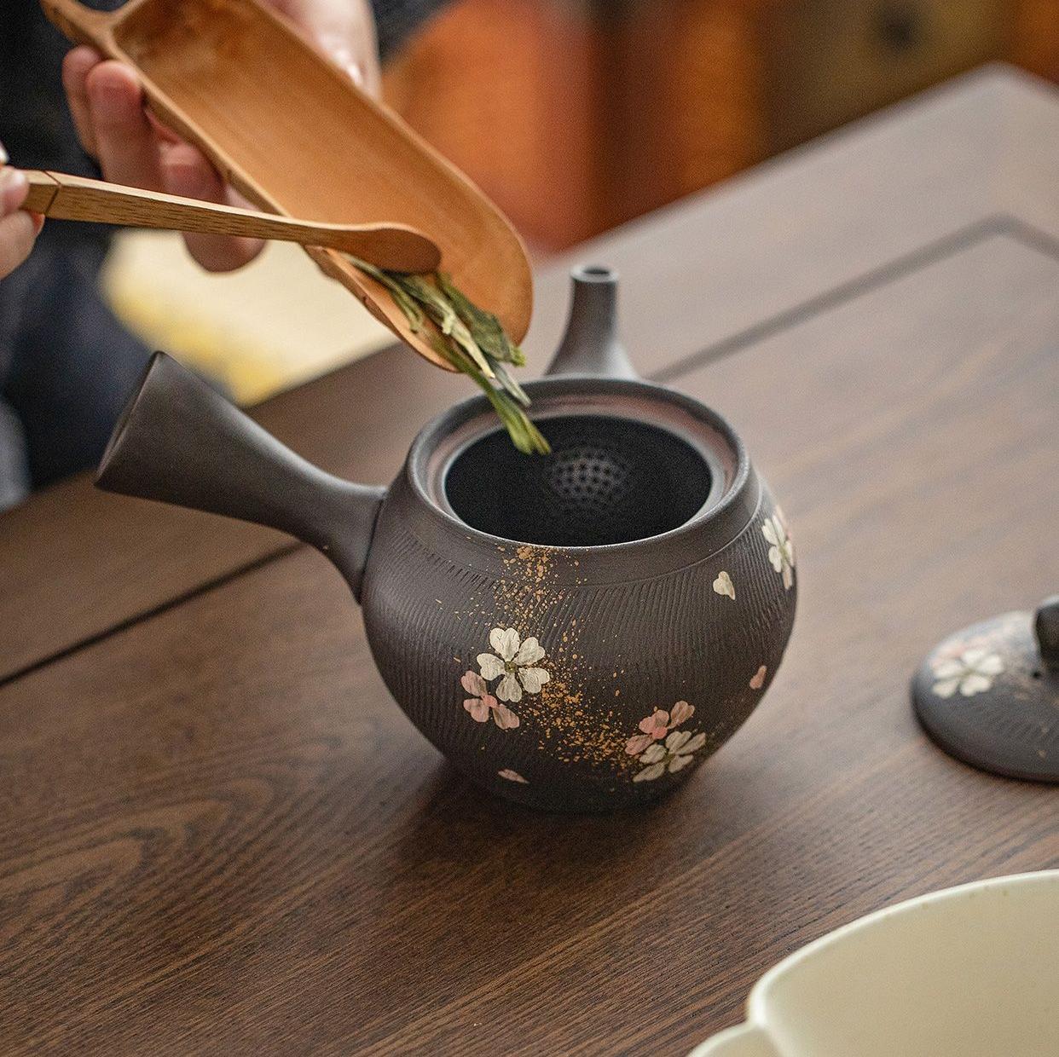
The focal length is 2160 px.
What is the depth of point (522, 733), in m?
0.474
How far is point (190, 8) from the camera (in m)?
0.620
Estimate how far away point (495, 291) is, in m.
0.559
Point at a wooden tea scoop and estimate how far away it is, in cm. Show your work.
Position in the image: (222, 221)
Edges: (31, 192), (438, 252)
Apparent span = √((438 − 31)² + (252 − 192)²) = 411 px
Actual span ≈ 8.9 cm
Depth = focal length × actual span / apparent span = 2160 × 8.9 / 411 = 46.8 cm
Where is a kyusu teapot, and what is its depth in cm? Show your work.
Position in the image: (526, 563)
Edges: (124, 415), (780, 654)
Apparent span = √((780 − 124)² + (654 − 415)²) = 698 px
Actual span ≈ 15.6 cm
Depth = focal length × actual span / apparent span = 2160 × 15.6 / 698 = 48.3 cm
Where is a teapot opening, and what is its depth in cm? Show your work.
Position in the image: (579, 484)
Edges: (444, 488), (713, 477)
Apparent span = √((713 − 444)² + (488 − 477)²) = 269 px
Actual span ≈ 6.6 cm
Depth = focal length × actual span / apparent span = 2160 × 6.6 / 269 = 53.0 cm
